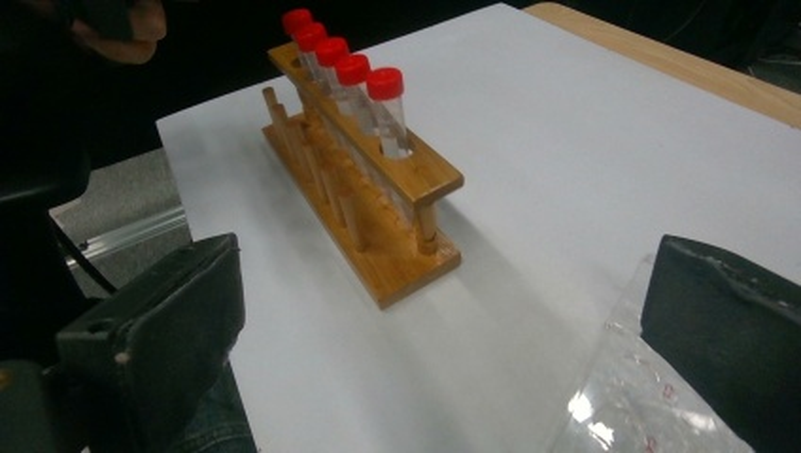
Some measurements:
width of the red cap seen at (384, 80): 1.9 cm
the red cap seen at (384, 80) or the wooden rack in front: The red cap
